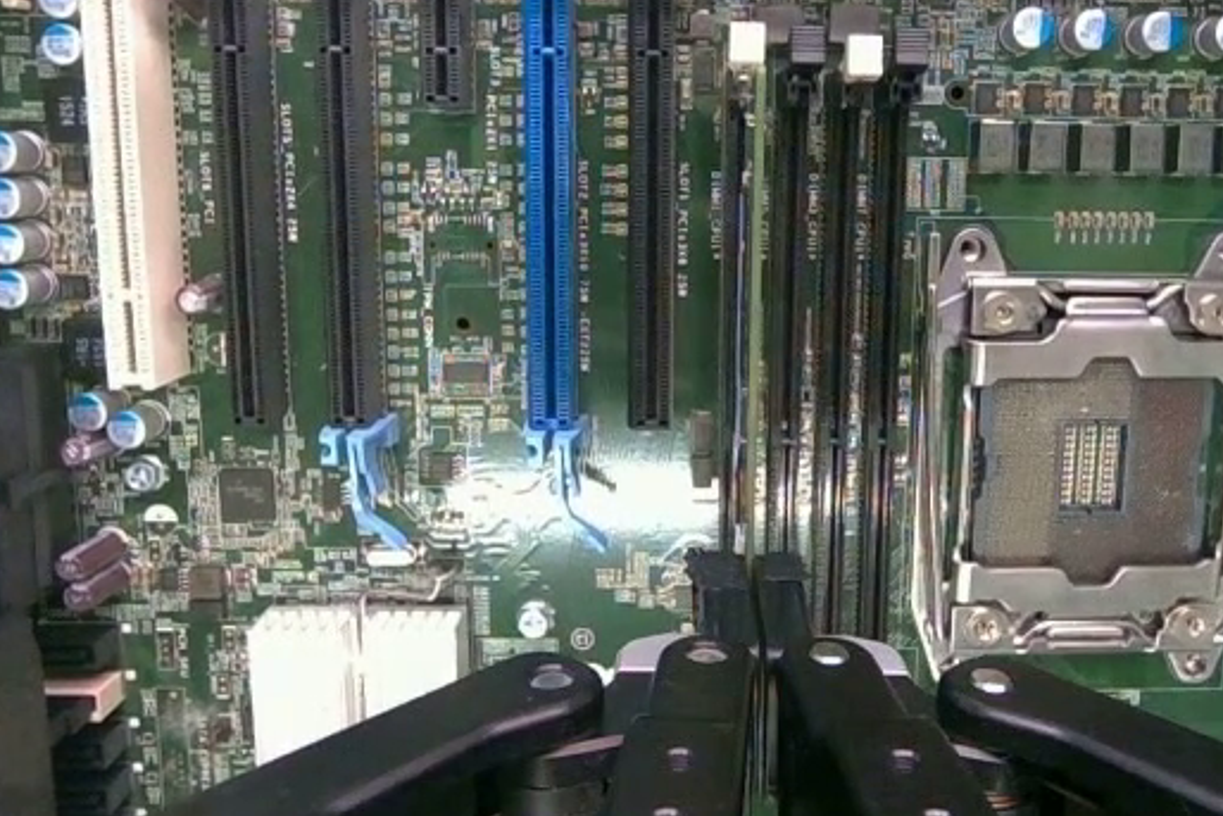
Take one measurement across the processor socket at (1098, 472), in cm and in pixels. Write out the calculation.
Real size ≈ 8.3 cm
Edge pixels: (1093, 650), (1104, 276)
Apparent size = √((1104 − 1093)² + (650 − 276)²) = 374 px
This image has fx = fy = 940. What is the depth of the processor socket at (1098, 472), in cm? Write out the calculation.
Distance = focal length × real size / apparent size = 940 × 8.3 / 374 = 20.9 cm
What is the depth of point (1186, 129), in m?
0.193
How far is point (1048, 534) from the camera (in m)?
0.205
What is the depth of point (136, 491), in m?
0.202
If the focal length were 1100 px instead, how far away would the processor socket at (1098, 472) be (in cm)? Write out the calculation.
Distance = focal length × real size / apparent size = 1100 × 8.3 / 374 = 24.4 cm
